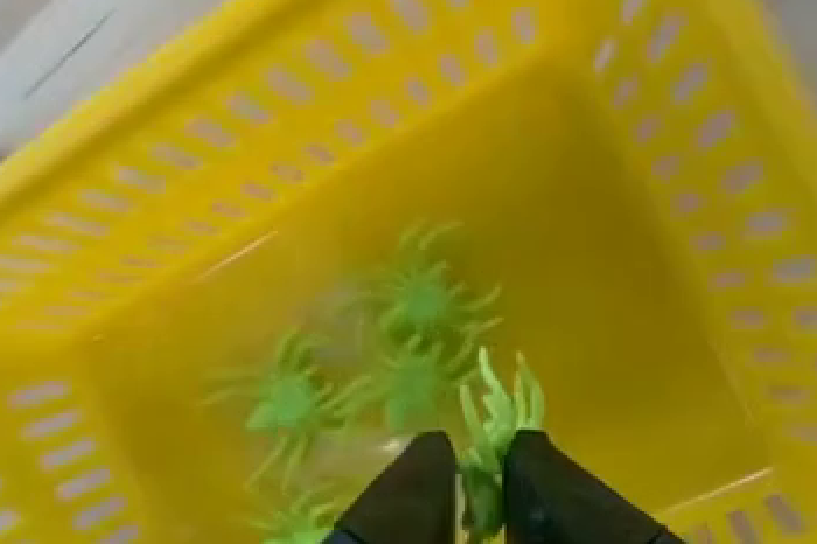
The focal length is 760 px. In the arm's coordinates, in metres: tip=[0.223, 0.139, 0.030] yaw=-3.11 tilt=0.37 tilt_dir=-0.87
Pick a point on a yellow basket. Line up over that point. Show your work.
Yellow basket: at (505, 73)
Spot straight below the gripper: (514, 425)
Offset right in the image ≈ -0.001 m
Offset up in the image ≈ 0.066 m
Image right, in the arm's axes = (cos(yaw), sin(yaw)) = (cos(-3.11), sin(-3.11)) = (-1.000, -0.032)
Image up, in the arm's axes = (-sin(yaw), cos(yaw)) = (0.032, -1.000)
Move = offset right × image right + offset up × image up = -0.001 × (-1.000, -0.032) + 0.066 × (0.032, -1.000) = (0.003, -0.066) m
Target = tip + move = (0.223, 0.139) + (0.003, -0.066) = (0.226, 0.073) m
Length of the move = √(0.003² + (-0.066)²) = 0.066 m
Already lined up (within 0.02 m)? 0.066 ≥ 0.02, so no
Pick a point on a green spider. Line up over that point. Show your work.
Green spider: at (302, 407)
Spot straight below the gripper: (514, 425)
Offset right in the image ≈ -0.043 m
Offset up in the image ≈ 0.003 m
Image right, in the arm's axes = (cos(yaw), sin(yaw)) = (cos(-3.11), sin(-3.11)) = (-1.000, -0.032)
Image up, in the arm's axes = (-sin(yaw), cos(yaw)) = (0.032, -1.000)
Move = offset right × image right + offset up × image up = -0.043 × (-1.000, -0.032) + 0.003 × (0.032, -1.000) = (0.043, -0.002) m
Target = tip + move = (0.223, 0.139) + (0.043, -0.002) = (0.266, 0.137) m
Length of the move = √(0.043² + (-0.002)²) = 0.043 m
Already lined up (within 0.02 m)? 0.043 ≥ 0.02, so no
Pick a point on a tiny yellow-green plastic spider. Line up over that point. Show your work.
Tiny yellow-green plastic spider: at (421, 302)
Spot straight below the gripper: (514, 425)
Offset right in the image ≈ -0.017 m
Offset up in the image ≈ 0.025 m
Image right, in the arm's axes = (cos(yaw), sin(yaw)) = (cos(-3.11), sin(-3.11)) = (-1.000, -0.032)
Image up, in the arm's axes = (-sin(yaw), cos(yaw)) = (0.032, -1.000)
Move = offset right × image right + offset up × image up = -0.017 × (-1.000, -0.032) + 0.025 × (0.032, -1.000) = (0.018, -0.024) m
Target = tip + move = (0.223, 0.139) + (0.018, -0.024) = (0.241, 0.115) m
Length of the move = √(0.018² + (-0.024)²) = 0.030 m
Already lined up (within 0.02 m)? 0.030 ≥ 0.02, so no
